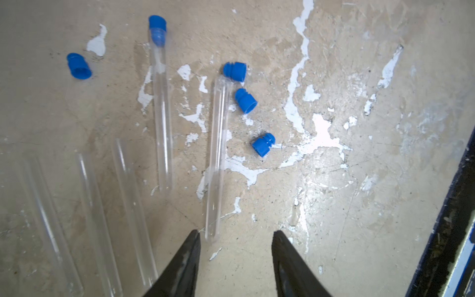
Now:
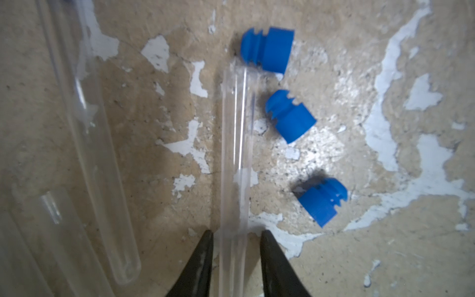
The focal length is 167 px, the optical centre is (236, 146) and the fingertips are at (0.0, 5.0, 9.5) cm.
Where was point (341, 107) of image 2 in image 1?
[272, 99]
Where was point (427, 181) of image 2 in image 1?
[320, 138]
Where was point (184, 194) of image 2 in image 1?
[191, 144]
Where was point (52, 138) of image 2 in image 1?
[124, 112]
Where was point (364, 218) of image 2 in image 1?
[289, 160]
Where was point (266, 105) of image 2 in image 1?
[234, 96]
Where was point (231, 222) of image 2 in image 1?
[216, 160]
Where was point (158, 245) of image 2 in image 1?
[174, 176]
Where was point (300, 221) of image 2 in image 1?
[255, 161]
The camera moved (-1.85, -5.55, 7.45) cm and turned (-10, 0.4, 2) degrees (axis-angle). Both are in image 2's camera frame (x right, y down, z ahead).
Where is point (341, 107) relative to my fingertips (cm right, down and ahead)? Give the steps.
Match in image 1: (272, 99)
Lens distortion: small
With the camera's turn undone = (272, 99) rotated by (10, -0.4, -2) degrees = (271, 64)
Shift in x = 271 - 341 = -70 px
Pixels from centre = 271 - 236 = 35 px
Depth = (focal length * move right - pixels from centre * move ahead) / shift = (167 * (-1.85) - 35 * 7.45) / (-70) = (-308.95 - 260.75) / (-70) = -569.7 / (-70) = 8.1 cm
Right of the camera = (x - centre x) * depth / focal length = (341 - 236) * 8.1 / 167 = 5.1 cm
Down from the camera = (y - centre y) * depth / focal length = (107 - 146) * 8.1 / 167 = -1.9 cm
From the fingertips = (right, down, depth) - fingertips = (5.1, -1.9, 8.1) - (0.0, 5.0, 9.5) = (5.1, -6.9, -1.4) cm
Between the fingers? no
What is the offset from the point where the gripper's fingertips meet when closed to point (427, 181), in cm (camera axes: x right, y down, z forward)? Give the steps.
Match in image 1: (320, 138)
Lens distortion: small
With the camera's turn undone = (320, 138) rotated by (10, -0.4, -2) degrees = (320, 105)
Shift in x = 320 - 427 = -107 px
Pixels from centre = 320 - 236 = 84 px
Depth = (focal length * move right - pixels from centre * move ahead) / shift = (167 * (-1.85) - 84 * 7.45) / (-107) = (-308.95 - 625.8) / (-107) = -934.75 / (-107) = 8.7 cm
Right of the camera = (x - centre x) * depth / focal length = (427 - 236) * 8.7 / 167 = 10.0 cm
Down from the camera = (y - centre y) * depth / focal length = (181 - 146) * 8.7 / 167 = 1.8 cm
From the fingertips = (right, down, depth) - fingertips = (10.0, 1.8, 8.7) - (0.0, 5.0, 9.5) = (10.0, -3.2, -0.8) cm
Between the fingers? no
